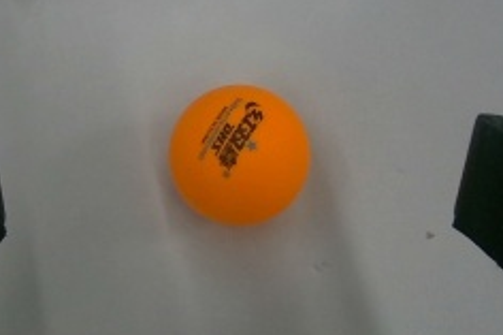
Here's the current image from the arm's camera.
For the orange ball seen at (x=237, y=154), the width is 3.8 centimeters.
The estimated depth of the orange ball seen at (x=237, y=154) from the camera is 11.5 centimeters.
